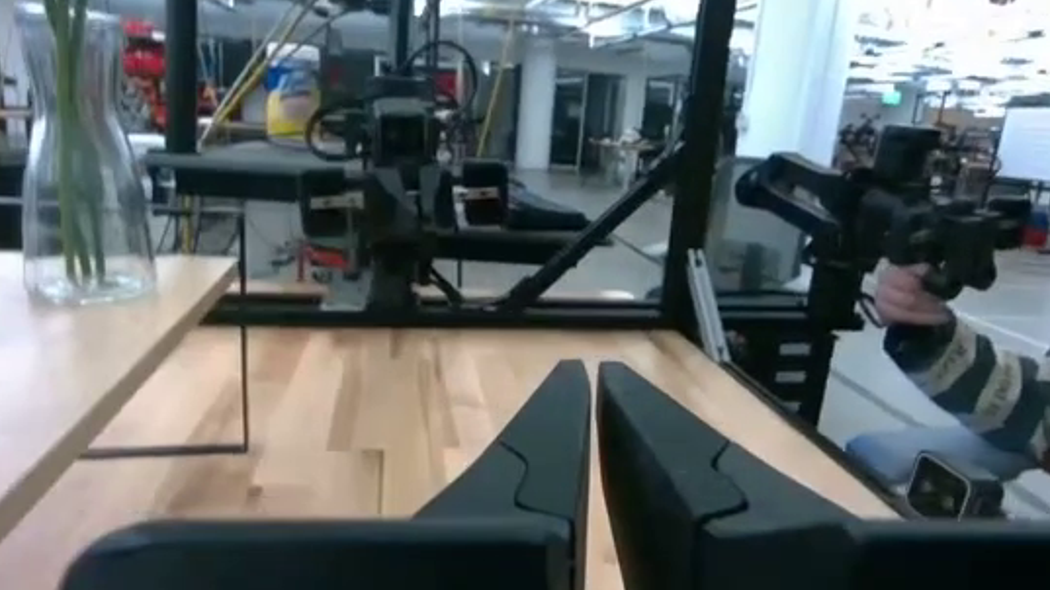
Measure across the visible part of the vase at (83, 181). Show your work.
Real size ≈ 12.6 cm
Edge pixels: (77, 45), (90, 300)
Size in pixels = √((90 − 77)² + (300 − 45)²) = 255 px
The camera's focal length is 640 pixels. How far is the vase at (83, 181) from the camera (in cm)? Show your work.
Distance from the camera = focal length × real size ÷ size in pixels = 640 × 12.6 ÷ 255 = 31.6 cm
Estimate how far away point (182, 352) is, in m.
0.608
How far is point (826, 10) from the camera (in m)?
3.100
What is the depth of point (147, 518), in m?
0.377
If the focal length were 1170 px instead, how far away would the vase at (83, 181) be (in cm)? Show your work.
Distance from the camera = focal length × real size ÷ size in pixels = 1170 × 12.6 ÷ 255 = 57.8 cm
